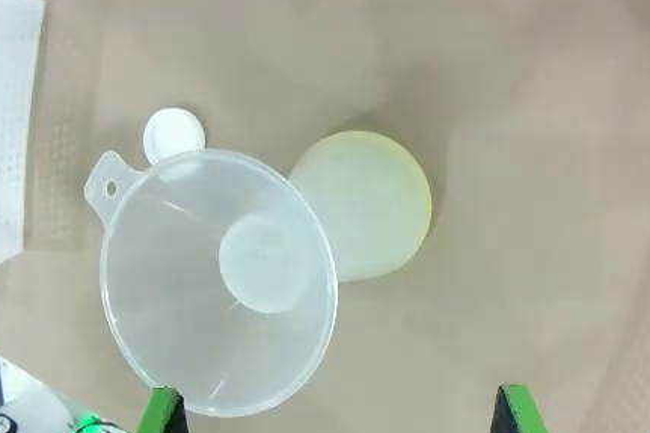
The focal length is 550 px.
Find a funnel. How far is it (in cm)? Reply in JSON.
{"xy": [220, 281], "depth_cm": 25.1}
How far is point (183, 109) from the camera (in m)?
0.42
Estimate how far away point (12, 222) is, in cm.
50.9
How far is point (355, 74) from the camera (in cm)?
36.9
